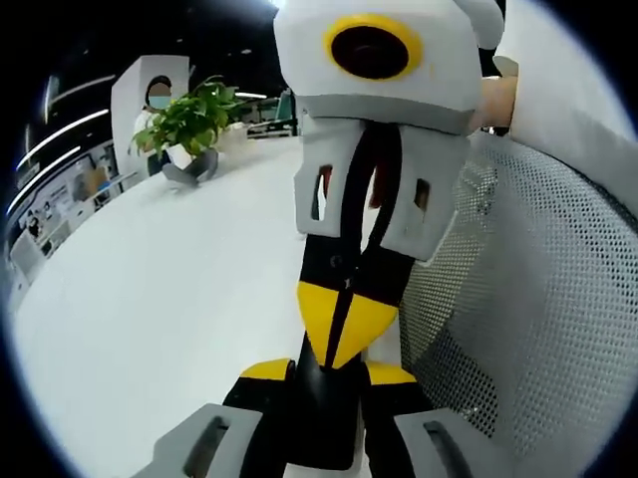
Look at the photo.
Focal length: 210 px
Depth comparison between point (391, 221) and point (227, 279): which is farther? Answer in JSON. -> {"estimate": "point (227, 279)"}
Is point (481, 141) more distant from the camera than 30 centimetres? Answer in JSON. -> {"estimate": false}
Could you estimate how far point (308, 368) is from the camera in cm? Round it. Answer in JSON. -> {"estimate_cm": 11}
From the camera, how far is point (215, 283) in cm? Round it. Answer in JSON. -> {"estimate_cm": 19}
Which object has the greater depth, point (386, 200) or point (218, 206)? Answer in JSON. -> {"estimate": "point (218, 206)"}
